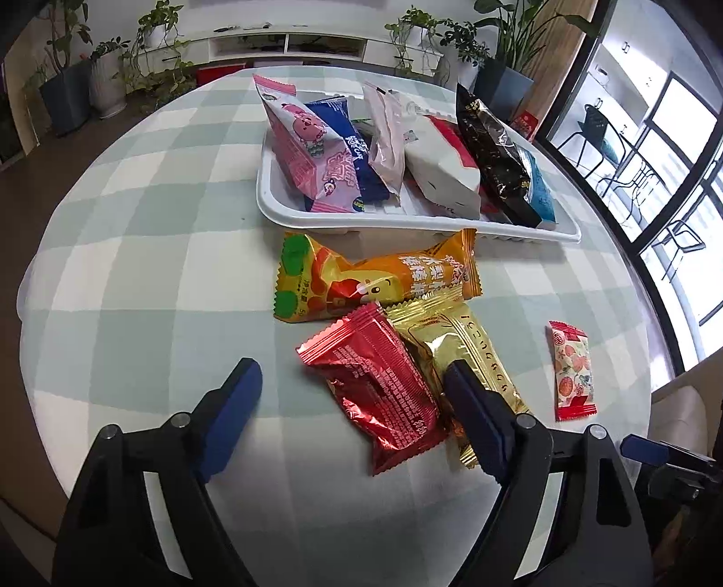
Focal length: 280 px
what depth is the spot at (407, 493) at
102 mm
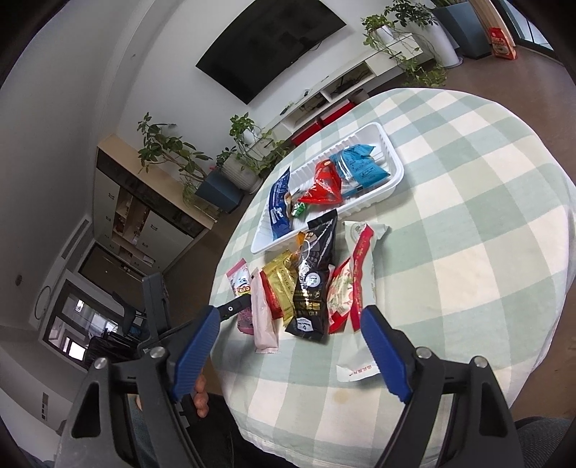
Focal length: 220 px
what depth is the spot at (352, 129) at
442 mm
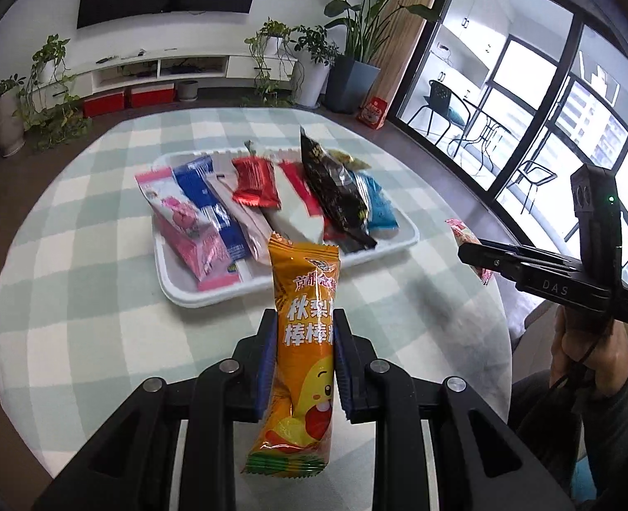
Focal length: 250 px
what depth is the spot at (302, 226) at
221 mm
